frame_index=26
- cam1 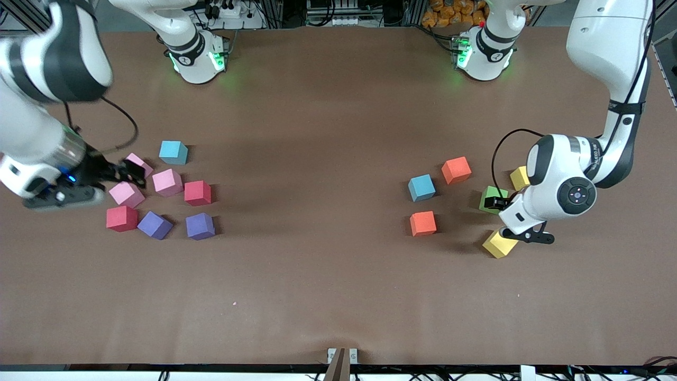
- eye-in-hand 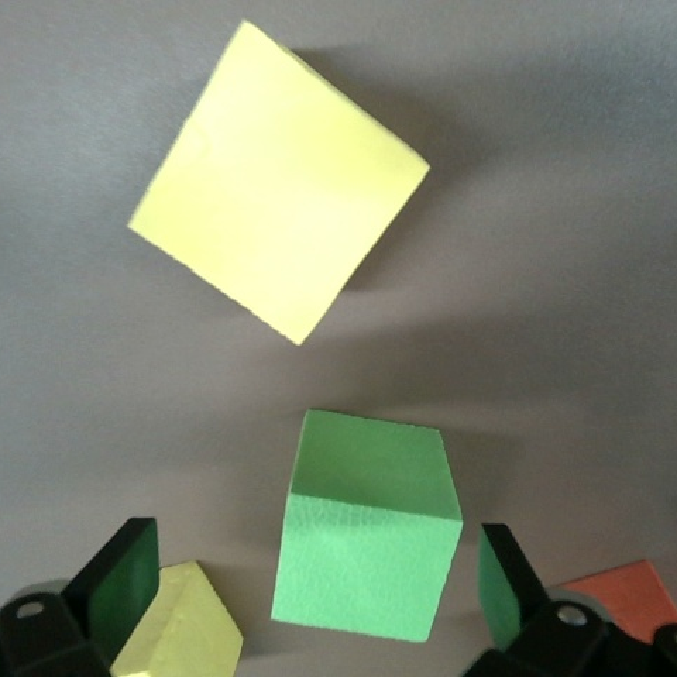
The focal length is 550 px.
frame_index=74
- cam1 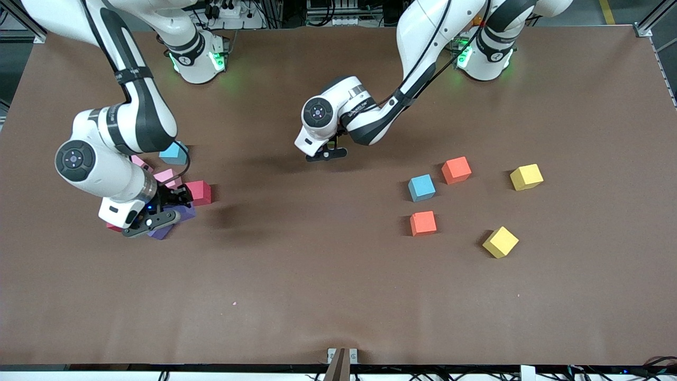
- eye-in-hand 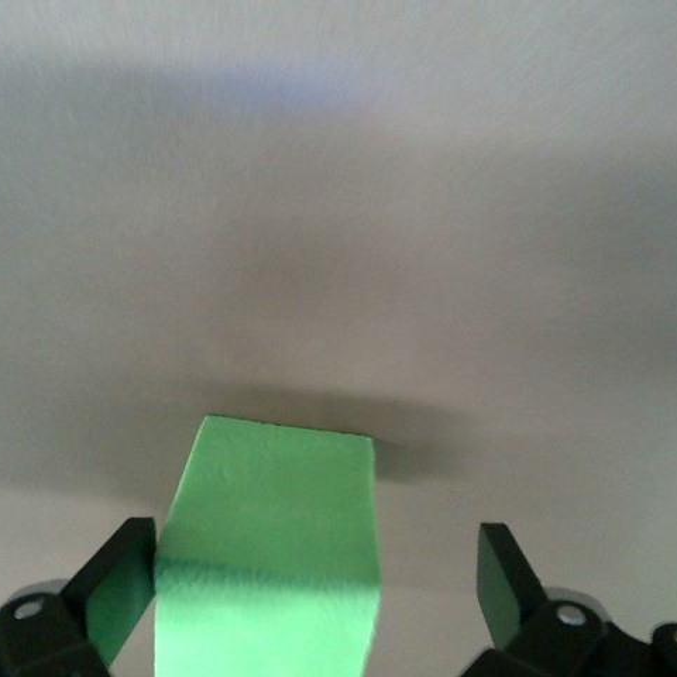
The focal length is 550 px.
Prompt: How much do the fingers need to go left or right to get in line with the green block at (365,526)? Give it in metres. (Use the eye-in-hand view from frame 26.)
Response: My estimate is 0.015m to the right.

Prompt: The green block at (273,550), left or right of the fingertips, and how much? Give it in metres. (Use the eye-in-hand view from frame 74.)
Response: Roughly 0.010m to the left for the green block at (273,550).

